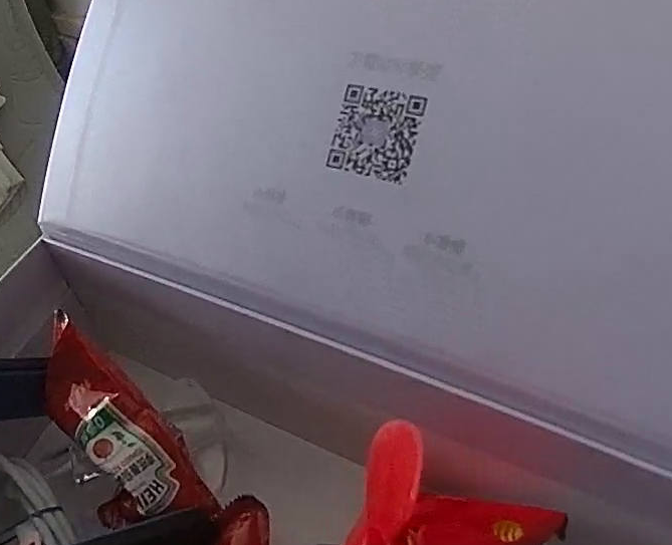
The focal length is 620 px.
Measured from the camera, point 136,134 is 16 cm away.
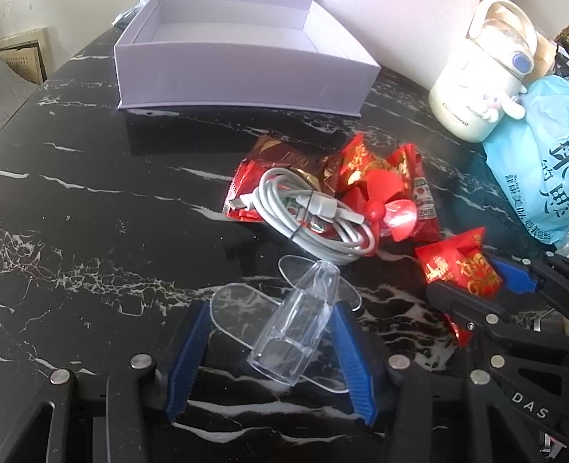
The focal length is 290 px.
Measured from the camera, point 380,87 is 32 cm away.
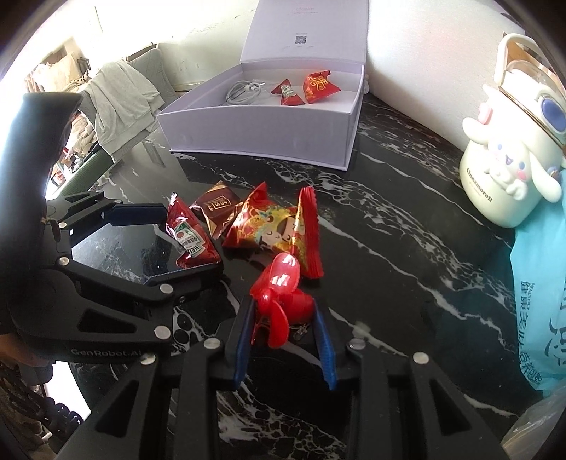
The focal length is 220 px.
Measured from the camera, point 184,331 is 13 cm away.
